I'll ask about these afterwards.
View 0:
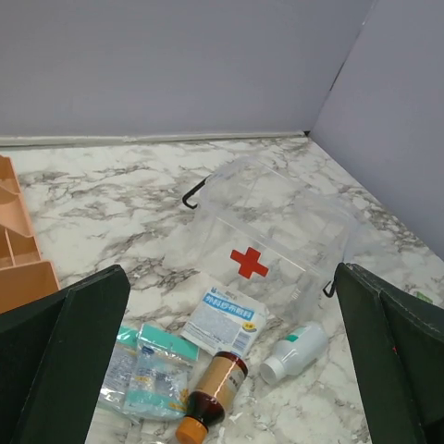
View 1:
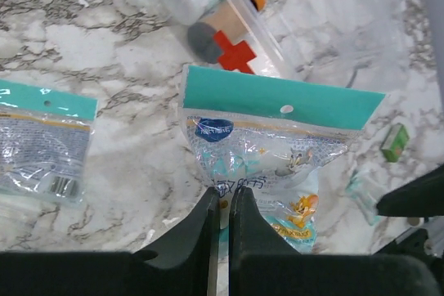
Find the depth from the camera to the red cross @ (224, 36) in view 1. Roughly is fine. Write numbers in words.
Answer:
Twenty-nine centimetres.
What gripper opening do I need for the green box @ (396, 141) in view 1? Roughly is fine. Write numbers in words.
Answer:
Four centimetres.
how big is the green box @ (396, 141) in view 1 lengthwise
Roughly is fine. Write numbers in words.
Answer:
Six centimetres.
